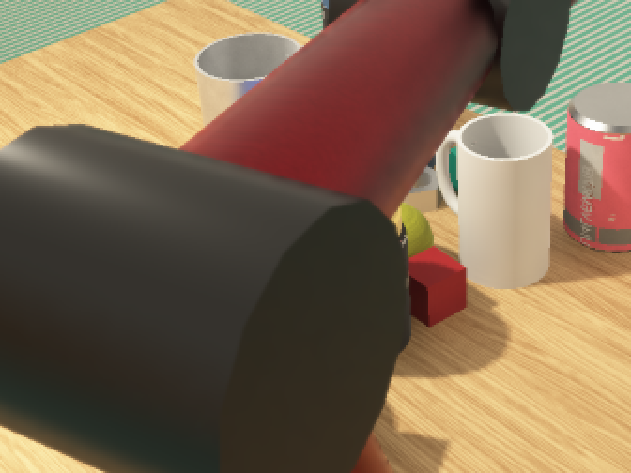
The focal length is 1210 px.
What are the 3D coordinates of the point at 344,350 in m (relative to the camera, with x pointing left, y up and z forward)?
(-0.007, -0.027, 0.294)

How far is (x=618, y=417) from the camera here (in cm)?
76.7

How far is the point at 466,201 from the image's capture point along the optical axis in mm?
861

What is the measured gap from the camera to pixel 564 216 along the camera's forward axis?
932 mm

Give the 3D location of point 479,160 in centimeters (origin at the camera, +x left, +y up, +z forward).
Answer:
(-11.3, 5.2, 83.0)

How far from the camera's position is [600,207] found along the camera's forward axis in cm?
88.7

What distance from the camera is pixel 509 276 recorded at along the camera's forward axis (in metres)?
0.878

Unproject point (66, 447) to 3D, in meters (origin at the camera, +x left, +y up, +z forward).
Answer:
(0.060, -0.051, 0.293)

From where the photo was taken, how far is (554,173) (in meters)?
1.008

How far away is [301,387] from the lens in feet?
0.918

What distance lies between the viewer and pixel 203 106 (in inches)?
39.45

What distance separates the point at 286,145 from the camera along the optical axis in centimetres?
33.8
